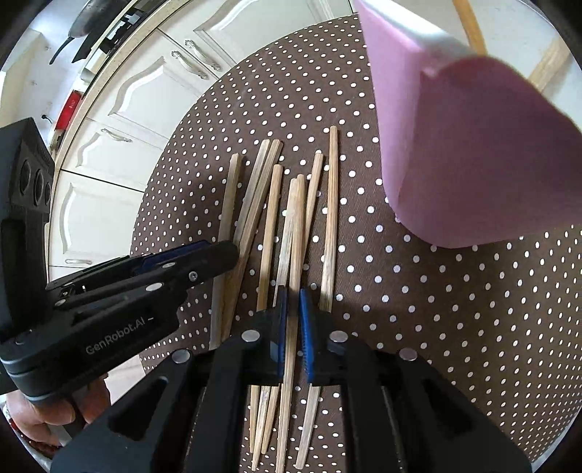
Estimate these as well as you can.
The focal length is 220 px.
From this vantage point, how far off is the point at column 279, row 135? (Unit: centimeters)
14.4 cm, roughly.
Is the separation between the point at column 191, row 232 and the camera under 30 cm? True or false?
true
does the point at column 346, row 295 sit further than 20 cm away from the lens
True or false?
false
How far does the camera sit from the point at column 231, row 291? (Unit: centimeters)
It's roughly 14.3 cm from the lens.
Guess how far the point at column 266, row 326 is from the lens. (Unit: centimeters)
Estimated at 8.5 cm.
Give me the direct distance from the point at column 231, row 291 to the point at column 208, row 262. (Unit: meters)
roughly 0.037 m
